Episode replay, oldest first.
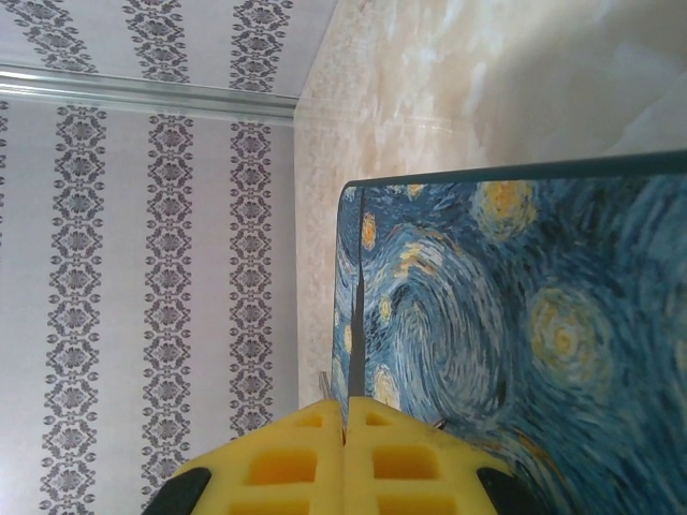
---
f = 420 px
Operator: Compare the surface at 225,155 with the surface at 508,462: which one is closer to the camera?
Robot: surface at 508,462
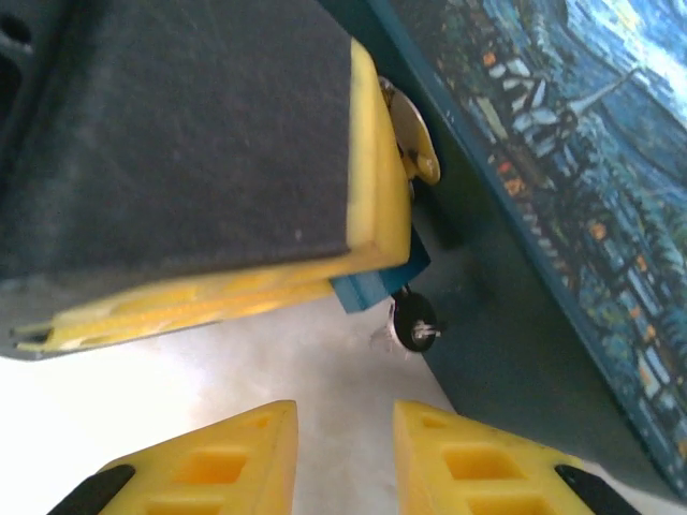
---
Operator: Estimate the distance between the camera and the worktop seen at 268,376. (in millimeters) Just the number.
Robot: 130
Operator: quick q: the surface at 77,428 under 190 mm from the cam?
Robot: yes
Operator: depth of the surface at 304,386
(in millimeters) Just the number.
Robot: 132
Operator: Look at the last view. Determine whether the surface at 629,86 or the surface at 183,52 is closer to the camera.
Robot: surface at 183,52
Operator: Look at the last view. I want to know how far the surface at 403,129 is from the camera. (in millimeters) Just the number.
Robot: 75
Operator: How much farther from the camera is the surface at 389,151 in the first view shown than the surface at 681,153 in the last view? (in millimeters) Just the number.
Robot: 236
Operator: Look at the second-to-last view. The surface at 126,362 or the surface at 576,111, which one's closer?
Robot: surface at 576,111
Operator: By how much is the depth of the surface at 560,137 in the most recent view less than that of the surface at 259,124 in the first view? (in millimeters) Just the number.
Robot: 685
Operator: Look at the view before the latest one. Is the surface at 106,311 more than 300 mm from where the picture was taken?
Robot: yes
